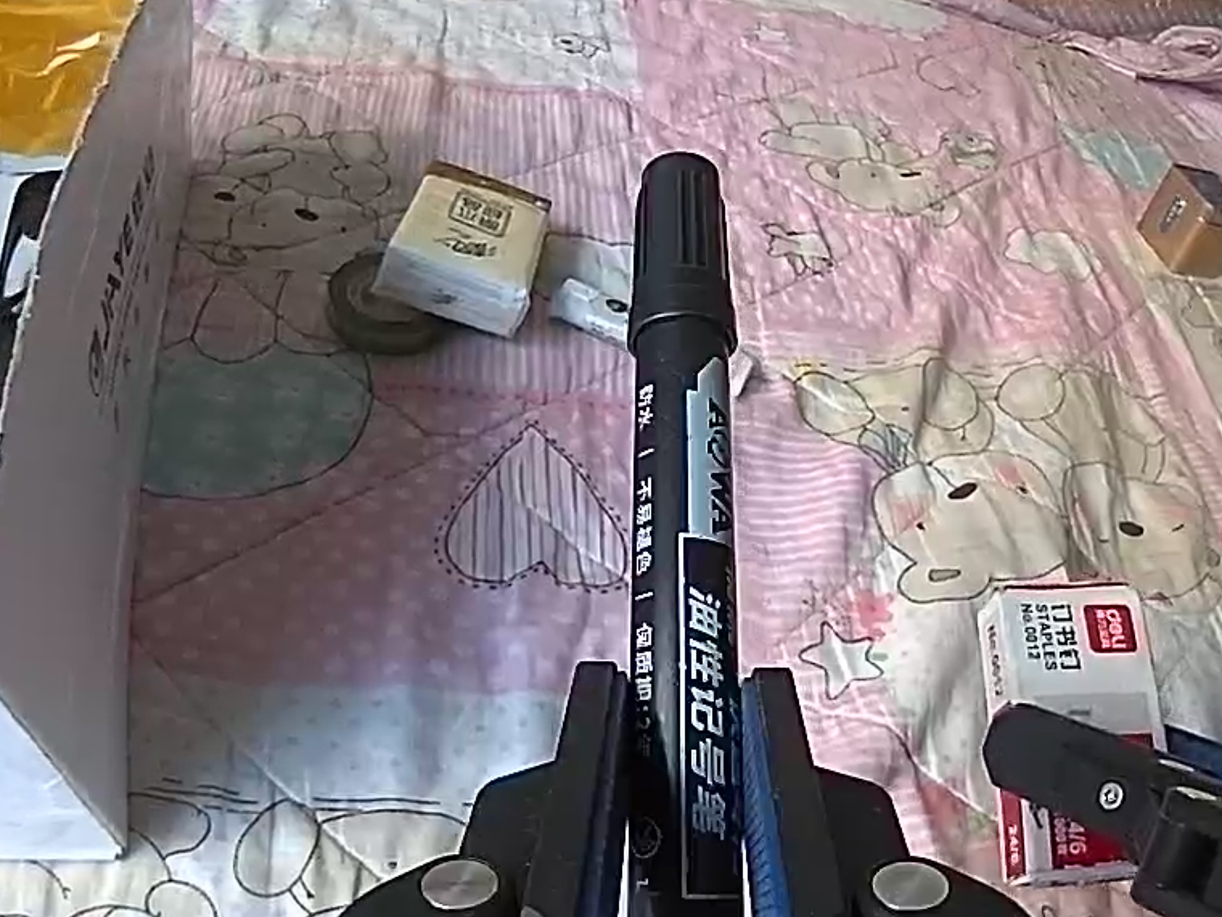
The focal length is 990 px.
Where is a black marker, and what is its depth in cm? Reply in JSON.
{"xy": [684, 824], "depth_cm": 10.9}
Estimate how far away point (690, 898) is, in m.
0.106
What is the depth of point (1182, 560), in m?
0.377
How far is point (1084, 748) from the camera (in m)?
0.172
